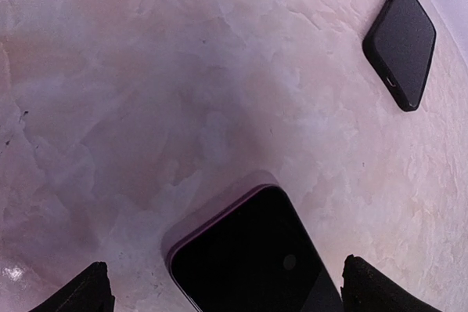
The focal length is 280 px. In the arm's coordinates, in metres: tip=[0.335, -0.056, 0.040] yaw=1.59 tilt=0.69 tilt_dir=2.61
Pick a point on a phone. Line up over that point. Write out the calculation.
Phone: at (250, 270)
Spot straight below the gripper: (203, 259)
Gap right in the image ≈ 0.025 m
Gap up in the image ≈ -0.009 m
Image right, in the arm's axes = (cos(yaw), sin(yaw)) = (cos(1.59), sin(1.59)) = (-0.019, 1.000)
Image up, in the arm's axes = (-sin(yaw), cos(yaw)) = (-1.000, -0.019)
Move = gap right × image right + gap up × image up = 0.025 × (-0.019, 1.000) + (-0.009) × (-1.000, -0.019) = (0.009, 0.025) m
New position = tip + move = (0.335, -0.056) + (0.009, 0.025) = (0.344, -0.031) m
Length of the move = √(0.009² + 0.025²) = 0.027 m
Lined up to begin with (within 0.02 m)? 0.027 ≥ 0.02, so no
